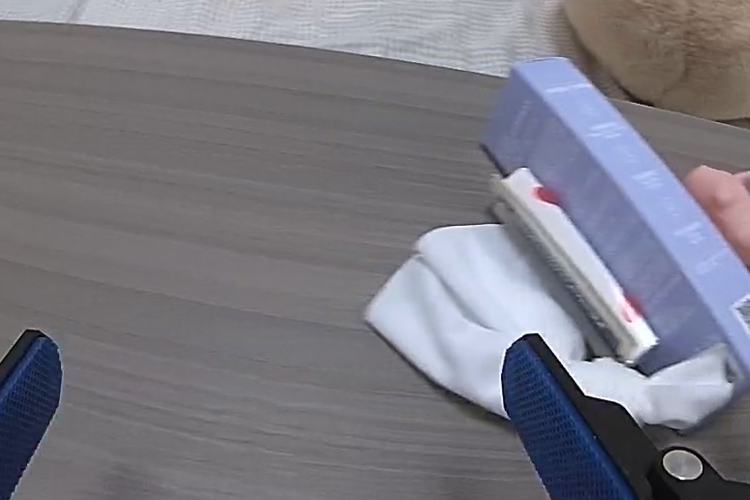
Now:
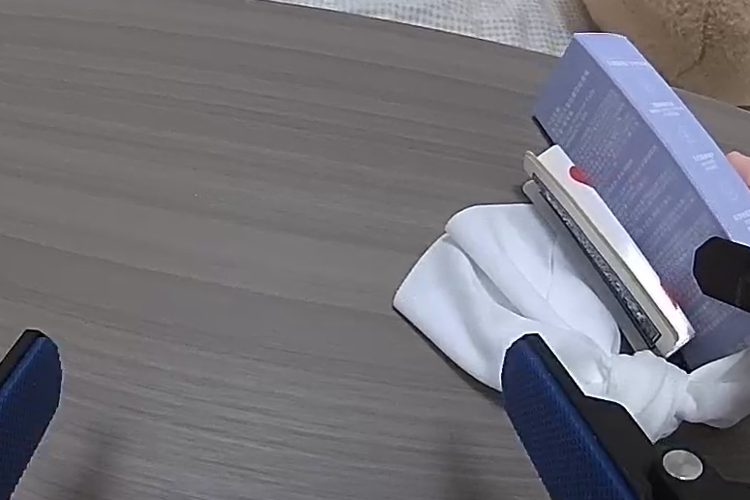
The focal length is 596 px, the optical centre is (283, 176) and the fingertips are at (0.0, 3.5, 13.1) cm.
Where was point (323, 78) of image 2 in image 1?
[303, 112]
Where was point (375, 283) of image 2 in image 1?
[347, 300]
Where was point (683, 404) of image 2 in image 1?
[641, 407]
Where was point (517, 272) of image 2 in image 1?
[482, 287]
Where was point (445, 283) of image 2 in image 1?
[414, 298]
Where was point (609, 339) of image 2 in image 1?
[572, 347]
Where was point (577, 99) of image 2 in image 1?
[521, 126]
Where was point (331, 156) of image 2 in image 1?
[309, 185]
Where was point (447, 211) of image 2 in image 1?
[417, 233]
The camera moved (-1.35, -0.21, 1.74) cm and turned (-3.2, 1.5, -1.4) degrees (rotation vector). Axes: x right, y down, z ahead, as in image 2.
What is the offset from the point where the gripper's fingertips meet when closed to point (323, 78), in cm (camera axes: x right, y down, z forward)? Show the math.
Same point in image 1: (303, 112)
Lens distortion: small
With the camera's turn undone = (303, 112) rotated by (3.2, -1.5, 1.4) degrees = (289, 78)
Parallax in x = 289 - 323 = -34 px
Pixels from centre = 289 - 283 = 6 px
Depth = (focal length · move right - pixels from centre · move ahead) / parallax = (596 · (-1.35) - 6 · 1.74) / (-34) = (-804.6 - 10.44) / (-34) = -815.04 / (-34) = 24.0 cm
Right of the camera = (x - centre x) · depth / focal length = (323 - 283) · 24.0 / 596 = 1.6 cm
Down from the camera = (y - centre y) · depth / focal length = (78 - 176) · 24.0 / 596 = -3.9 cm
Offset = (right, down, depth) - fingertips = (1.6, -3.9, 24.0) - (0.0, 3.5, 13.1) = (1.6, -7.4, 10.9) cm
Would closing now pinch that exact spot? no
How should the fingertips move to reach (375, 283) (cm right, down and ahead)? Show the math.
Same point in image 1: (347, 300)
Lens distortion: small
With the camera's turn undone = (347, 300) rotated by (3.2, -1.5, 1.4) degrees = (328, 267)
Parallax in x = 328 - 375 = -47 px
Pixels from centre = 328 - 283 = 45 px
Depth = (focal length · move right - pixels from centre · move ahead) / parallax = (596 · (-1.35) - 45 · 1.74) / (-47) = (-804.6 - 78.3) / (-47) = -882.9 / (-47) = 18.8 cm
Right of the camera = (x - centre x) · depth / focal length = (375 - 283) · 18.8 / 596 = 2.9 cm
Down from the camera = (y - centre y) · depth / focal length = (283 - 176) · 18.8 / 596 = 3.4 cm
Offset = (right, down, depth) - fingertips = (2.9, 3.4, 18.8) - (0.0, 3.5, 13.1) = (2.9, -0.1, 5.7) cm
Would closing now pinch that exact spot? no
